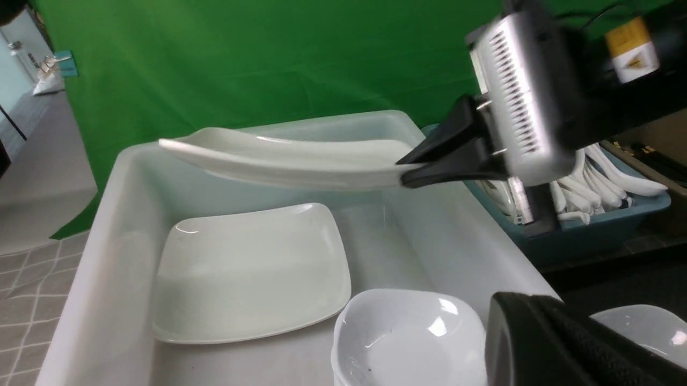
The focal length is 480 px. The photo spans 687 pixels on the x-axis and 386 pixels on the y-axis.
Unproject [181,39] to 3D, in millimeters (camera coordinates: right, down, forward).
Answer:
(-230, -223, 682)

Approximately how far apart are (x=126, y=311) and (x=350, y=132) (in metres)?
0.384

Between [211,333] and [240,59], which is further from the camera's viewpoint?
[240,59]

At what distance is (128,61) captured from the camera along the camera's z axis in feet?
2.233

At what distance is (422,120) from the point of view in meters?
0.819

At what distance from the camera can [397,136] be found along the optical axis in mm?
698

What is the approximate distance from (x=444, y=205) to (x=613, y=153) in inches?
12.89

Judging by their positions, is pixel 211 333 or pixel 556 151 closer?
pixel 556 151

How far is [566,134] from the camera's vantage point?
21.0cm

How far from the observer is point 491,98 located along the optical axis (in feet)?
0.778

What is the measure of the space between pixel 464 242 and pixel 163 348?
0.363 metres

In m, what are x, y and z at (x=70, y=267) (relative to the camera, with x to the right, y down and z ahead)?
(-0.396, 0.100, 0.703)

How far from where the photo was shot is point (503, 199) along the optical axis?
0.643 metres

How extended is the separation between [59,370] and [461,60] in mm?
675

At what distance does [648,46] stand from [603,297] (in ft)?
1.458

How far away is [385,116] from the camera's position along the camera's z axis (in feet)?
2.378

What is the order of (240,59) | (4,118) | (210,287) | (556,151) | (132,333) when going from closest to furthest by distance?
(556,151)
(132,333)
(210,287)
(240,59)
(4,118)

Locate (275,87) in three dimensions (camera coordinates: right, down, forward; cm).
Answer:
(-10.7, -17.1, 74.1)

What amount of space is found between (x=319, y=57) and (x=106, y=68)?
299mm

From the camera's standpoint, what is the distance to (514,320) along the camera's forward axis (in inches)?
3.74

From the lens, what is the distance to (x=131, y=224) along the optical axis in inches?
23.16

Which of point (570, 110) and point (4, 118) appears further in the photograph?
point (4, 118)

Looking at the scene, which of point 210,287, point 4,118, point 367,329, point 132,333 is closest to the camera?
point 367,329
